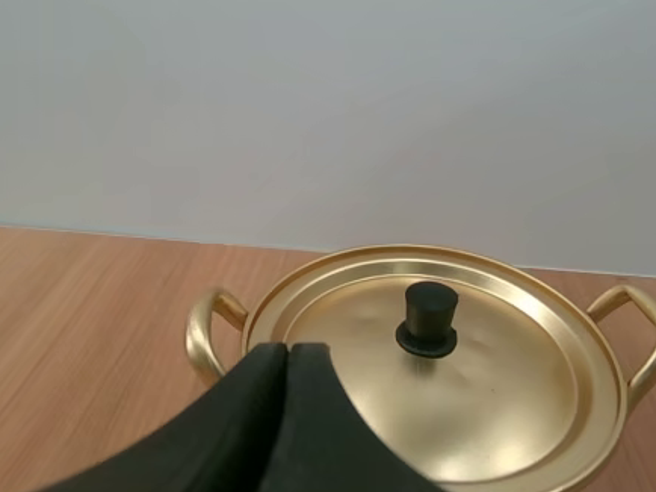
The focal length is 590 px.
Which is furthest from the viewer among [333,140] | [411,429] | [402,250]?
[333,140]

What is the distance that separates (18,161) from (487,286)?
0.348m

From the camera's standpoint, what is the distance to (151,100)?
0.403 m

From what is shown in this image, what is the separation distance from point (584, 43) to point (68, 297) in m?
0.375

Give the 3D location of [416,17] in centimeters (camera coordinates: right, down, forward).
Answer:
(5.6, -14.3, 36.0)

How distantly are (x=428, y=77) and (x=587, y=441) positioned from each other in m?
0.249

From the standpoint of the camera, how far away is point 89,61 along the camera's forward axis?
15.44 inches

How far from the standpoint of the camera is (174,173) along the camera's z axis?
432 millimetres

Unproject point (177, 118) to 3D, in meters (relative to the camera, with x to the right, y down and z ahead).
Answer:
(-0.104, -0.088, 0.409)

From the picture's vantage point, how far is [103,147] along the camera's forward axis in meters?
0.426

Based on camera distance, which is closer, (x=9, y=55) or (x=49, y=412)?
(x=49, y=412)

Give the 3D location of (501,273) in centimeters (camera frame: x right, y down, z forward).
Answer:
(8.7, 1.4, 29.1)

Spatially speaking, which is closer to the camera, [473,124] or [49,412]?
[49,412]

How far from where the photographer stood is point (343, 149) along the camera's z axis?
0.411 metres

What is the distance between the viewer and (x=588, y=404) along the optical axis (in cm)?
22.6

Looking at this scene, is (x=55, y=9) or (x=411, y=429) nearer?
(x=411, y=429)

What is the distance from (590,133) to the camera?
0.390 meters

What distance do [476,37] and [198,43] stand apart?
0.179 meters

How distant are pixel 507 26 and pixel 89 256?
333 millimetres

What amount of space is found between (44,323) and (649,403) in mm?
366

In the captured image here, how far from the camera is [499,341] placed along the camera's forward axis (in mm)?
259

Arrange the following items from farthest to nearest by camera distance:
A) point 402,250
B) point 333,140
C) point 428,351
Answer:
point 333,140 > point 402,250 > point 428,351

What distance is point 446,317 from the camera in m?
0.242
